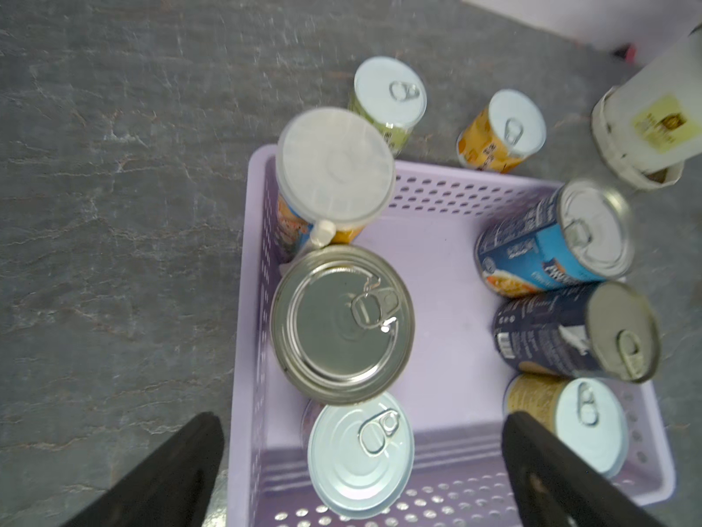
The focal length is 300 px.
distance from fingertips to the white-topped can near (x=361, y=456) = 13.1 cm
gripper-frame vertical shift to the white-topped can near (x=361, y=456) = down: 11.5 cm
